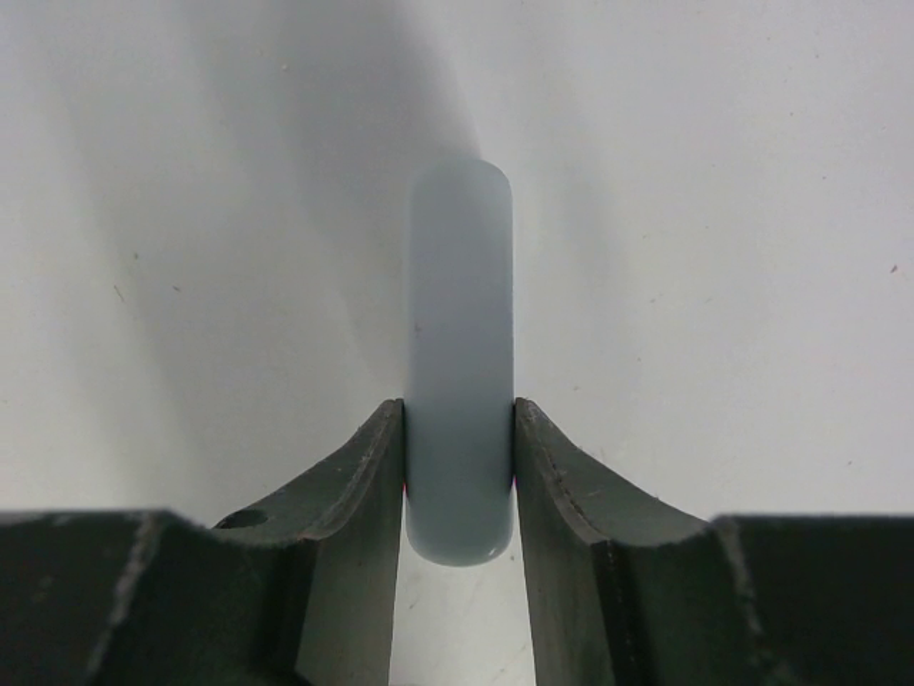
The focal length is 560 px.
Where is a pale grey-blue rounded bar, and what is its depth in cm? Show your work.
Pixel: (459, 315)
Opposite edges: (458, 159), (458, 565)
Span in pixels = 565 - 159 = 406 px
Actual span ≈ 10.0 cm
Distance from the camera = focal length · actual span / span in pixels = 560 · 10.0 / 406 = 13.8 cm
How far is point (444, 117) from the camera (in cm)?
15.8
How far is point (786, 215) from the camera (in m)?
0.159
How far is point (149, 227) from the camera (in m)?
0.167
